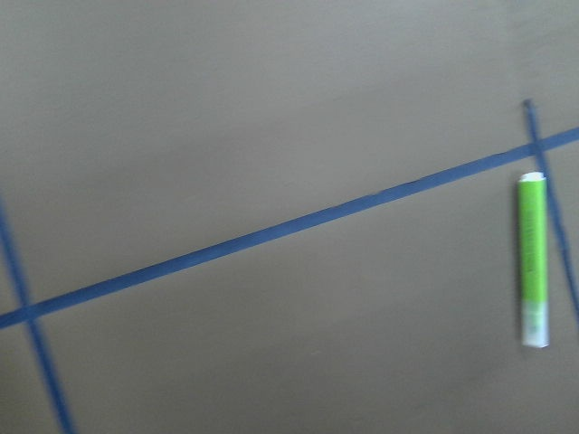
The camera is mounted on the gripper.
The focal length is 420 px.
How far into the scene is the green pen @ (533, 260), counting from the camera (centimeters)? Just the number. 33.2
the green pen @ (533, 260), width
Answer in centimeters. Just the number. 2.2
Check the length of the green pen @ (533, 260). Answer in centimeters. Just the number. 14.0
